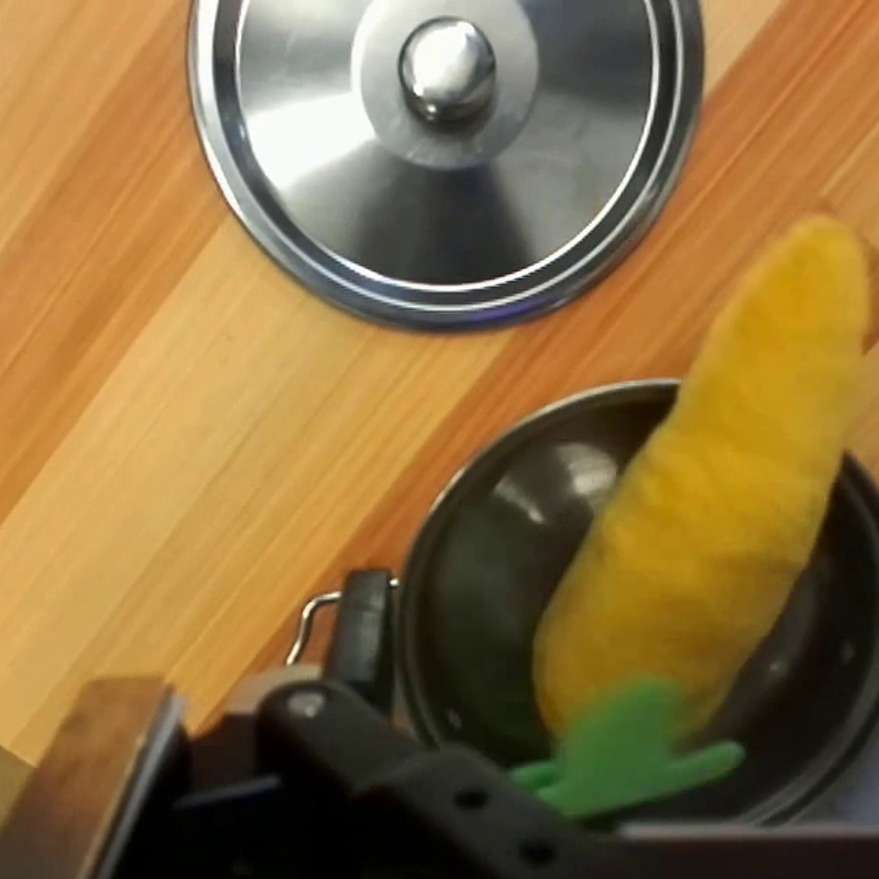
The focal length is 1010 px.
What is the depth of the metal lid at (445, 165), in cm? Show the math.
True size: about 8.9 cm
Opposite edges: (210, 165), (680, 165)
Size in the image = 680 - 210 = 470 px
Depth = focal length * true size / size in the image = 1010 * 8.9 / 470 = 19.1 cm
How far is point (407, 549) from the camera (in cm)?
21.1
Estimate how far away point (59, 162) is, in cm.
19.2
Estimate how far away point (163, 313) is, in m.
0.199
